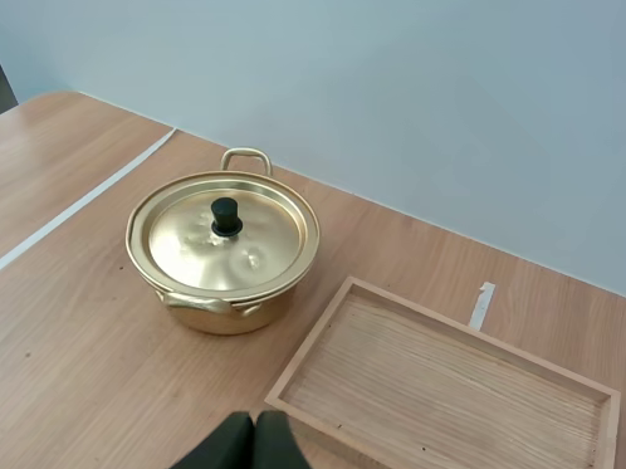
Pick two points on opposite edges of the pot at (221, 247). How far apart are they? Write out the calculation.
Physical size ≈ 16.9 cm
Edges: (178, 178), (281, 314)
Size in the image = √((281 − 178)² + (314 − 178)²) = 171 px
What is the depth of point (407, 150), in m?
0.524
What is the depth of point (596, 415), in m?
0.414
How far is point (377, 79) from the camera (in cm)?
48.6
